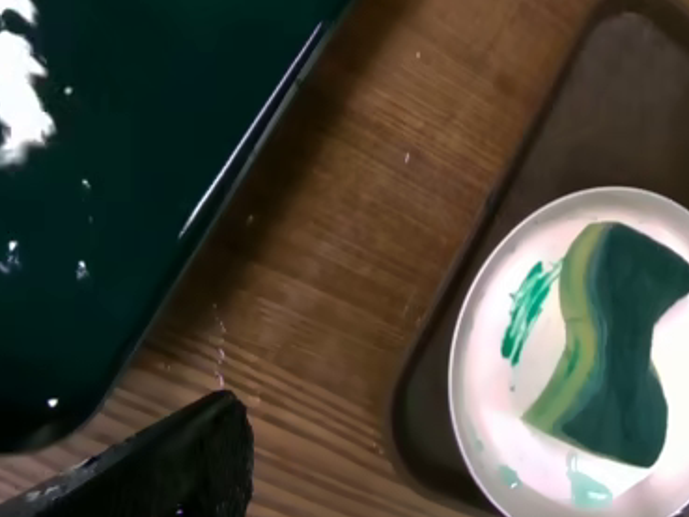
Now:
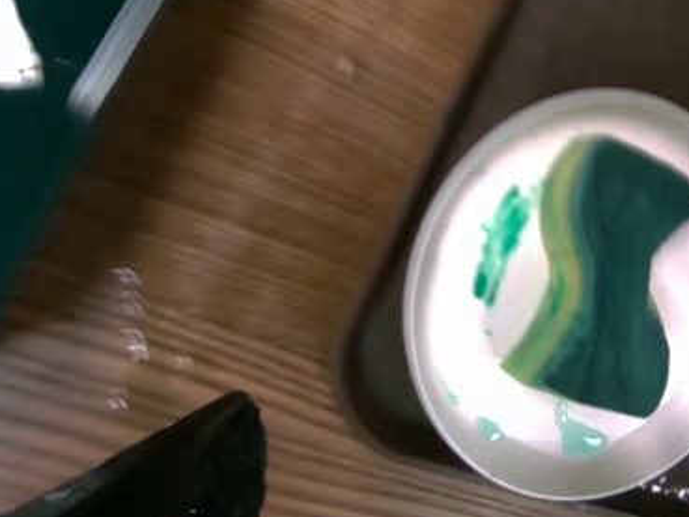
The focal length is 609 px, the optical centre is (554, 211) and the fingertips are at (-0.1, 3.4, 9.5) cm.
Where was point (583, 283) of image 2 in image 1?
[596, 346]
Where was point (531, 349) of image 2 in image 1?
[549, 404]
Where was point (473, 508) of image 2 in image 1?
out of view
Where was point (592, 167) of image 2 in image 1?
[605, 248]
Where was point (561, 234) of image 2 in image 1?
[578, 303]
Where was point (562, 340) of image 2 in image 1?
[578, 395]
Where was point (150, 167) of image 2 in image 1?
[251, 235]
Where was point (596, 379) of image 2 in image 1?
[605, 432]
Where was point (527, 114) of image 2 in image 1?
[552, 204]
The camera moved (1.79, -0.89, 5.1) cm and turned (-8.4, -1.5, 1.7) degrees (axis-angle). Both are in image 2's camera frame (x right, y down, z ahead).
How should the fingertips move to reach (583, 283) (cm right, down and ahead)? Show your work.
In image 1: (596, 346)
Lens distortion: small
With the camera's turn undone = (596, 346) rotated by (8.4, 1.5, -1.7) degrees = (614, 253)
Parallax in x = 614 - 583 = 31 px
Pixels from centre = 614 - 554 = 60 px
Depth = (focal length × move right - pixels from centre × move ahead) / parallax = (609 × 1.79 - 60 × 5.1) / 31 = (1090.11 - 306) / 31 = 784.11 / 31 = 25.3 cm
Right of the camera = (x - centre x) × depth / focal length = (583 - 554) × 25.3 / 609 = 1.2 cm
Down from the camera = (y - centre y) × depth / focal length = (283 - 211) × 25.3 / 609 = 3.0 cm
Offset = (right, down, depth) - fingertips = (1.2, 3.0, 25.3) - (-0.1, 3.4, 9.5) = (1.3, -0.4, 15.8) cm
Between the fingers? no
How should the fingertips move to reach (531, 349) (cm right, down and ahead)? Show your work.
In image 1: (549, 404)
Lens distortion: small
With the camera's turn undone = (549, 404) rotated by (8.4, 1.5, -1.7) degrees = (569, 309)
Parallax in y = 309 - 349 = -40 px
Pixels from centre = 309 - 211 = 98 px
Depth = (focal length × move down - pixels from centre × move ahead) / parallax = (609 × (-0.89) - 98 × 5.1) / (-40) = (-542.01 - 499.8) / (-40) = -1041.81 / (-40) = 26.0 cm
Right of the camera = (x - centre x) × depth / focal length = (531 - 554) × 26.0 / 609 = -1.0 cm
Down from the camera = (y - centre y) × depth / focal length = (349 - 211) × 26.0 / 609 = 5.9 cm
Offset = (right, down, depth) - fingertips = (-1.0, 5.9, 26.0) - (-0.1, 3.4, 9.5) = (-0.9, 2.5, 16.5) cm
Between the fingers? no
